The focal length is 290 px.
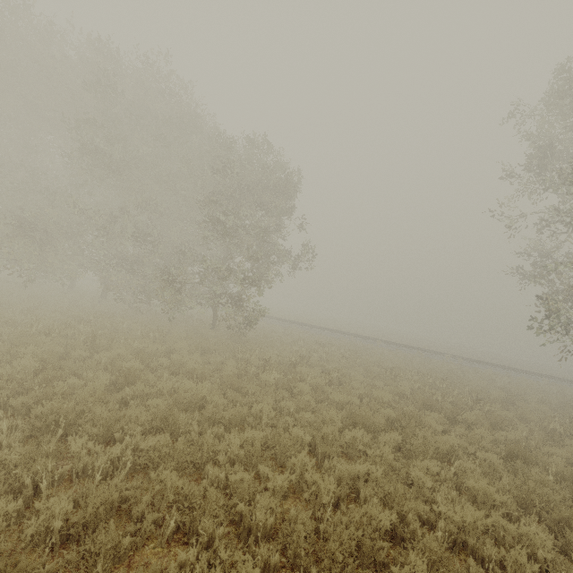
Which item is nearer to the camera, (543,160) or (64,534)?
(64,534)

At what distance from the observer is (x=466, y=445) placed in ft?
25.2

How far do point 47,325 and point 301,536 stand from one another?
40.4 feet

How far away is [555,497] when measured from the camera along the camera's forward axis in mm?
5828

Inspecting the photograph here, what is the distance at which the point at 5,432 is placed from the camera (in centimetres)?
481

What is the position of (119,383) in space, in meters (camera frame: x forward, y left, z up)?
(7.55, 4.40, -2.56)

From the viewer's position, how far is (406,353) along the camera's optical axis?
2552 centimetres

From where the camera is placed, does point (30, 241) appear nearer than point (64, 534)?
No

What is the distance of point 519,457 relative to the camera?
295 inches

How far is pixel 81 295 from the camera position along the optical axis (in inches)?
797

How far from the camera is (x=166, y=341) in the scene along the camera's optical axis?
11.7 m

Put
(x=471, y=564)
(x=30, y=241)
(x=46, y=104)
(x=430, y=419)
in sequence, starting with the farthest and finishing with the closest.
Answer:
(x=46, y=104) → (x=30, y=241) → (x=430, y=419) → (x=471, y=564)

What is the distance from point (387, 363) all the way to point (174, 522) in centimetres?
1626

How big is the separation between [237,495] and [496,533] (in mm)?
4428

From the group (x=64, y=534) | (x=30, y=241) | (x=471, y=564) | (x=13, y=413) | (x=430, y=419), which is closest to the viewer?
(x=64, y=534)

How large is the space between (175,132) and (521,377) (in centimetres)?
3305

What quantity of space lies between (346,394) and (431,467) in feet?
13.4

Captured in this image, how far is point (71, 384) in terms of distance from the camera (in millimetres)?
6984

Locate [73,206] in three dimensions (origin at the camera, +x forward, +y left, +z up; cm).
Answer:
(1334, 990, 373)

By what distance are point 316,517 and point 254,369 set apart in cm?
660

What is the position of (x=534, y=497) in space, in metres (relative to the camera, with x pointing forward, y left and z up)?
(5.57, -4.83, -4.10)

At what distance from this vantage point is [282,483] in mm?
4645

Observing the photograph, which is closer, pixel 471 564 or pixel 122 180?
pixel 471 564
